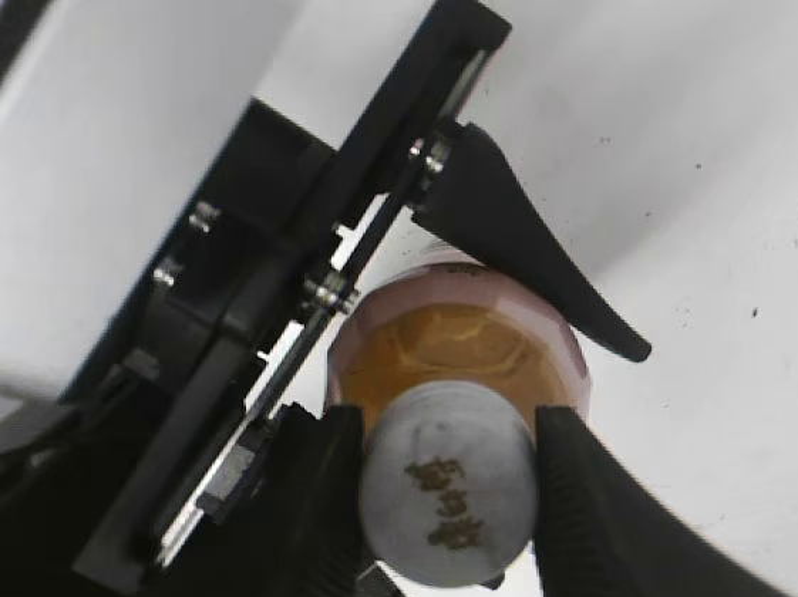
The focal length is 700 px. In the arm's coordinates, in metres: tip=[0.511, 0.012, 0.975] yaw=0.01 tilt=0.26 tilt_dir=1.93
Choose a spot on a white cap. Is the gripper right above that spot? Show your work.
White cap: at (451, 498)
Where the gripper would land: (451, 461)
Error right in the picture ≈ 0.002 m
Error up in the picture ≈ 0.002 m
Picture right, in the arm's axes = (cos(yaw), sin(yaw)) = (cos(0.01), sin(0.01)) = (1.000, 0.010)
Picture up, in the arm's axes = (-sin(yaw), cos(yaw)) = (-0.010, 1.000)
Move = error right × picture right + error up × picture up = 0.002 × (1.000, 0.010) + 0.002 × (-0.010, 1.000) = (0.002, 0.002) m
Target = tip + move = (0.511, 0.012) + (0.002, 0.002) = (0.513, 0.014) m
Length of the move = √(0.002² + 0.002²) = 0.003 m
Lined up (within 0.02 m)? 0.003 < 0.02, so yes
